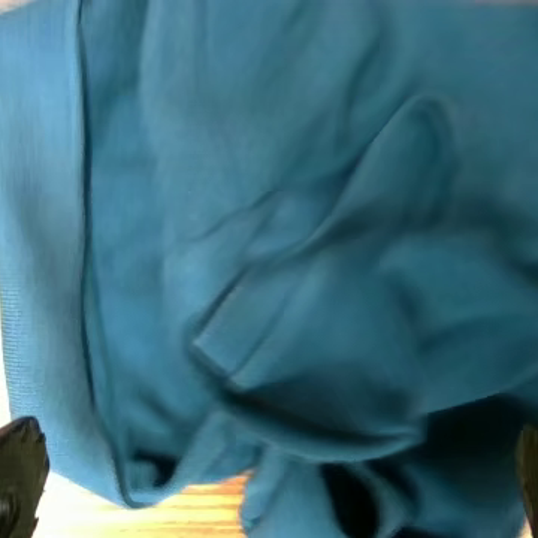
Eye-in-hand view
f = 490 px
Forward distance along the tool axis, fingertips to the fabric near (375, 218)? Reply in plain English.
Depth-wise, along the approach, the fabric near (375, 218) lies in front of the fingers by 0.099 metres.
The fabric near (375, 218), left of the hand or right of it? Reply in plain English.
Relative to the gripper, the fabric near (375, 218) is on the right.
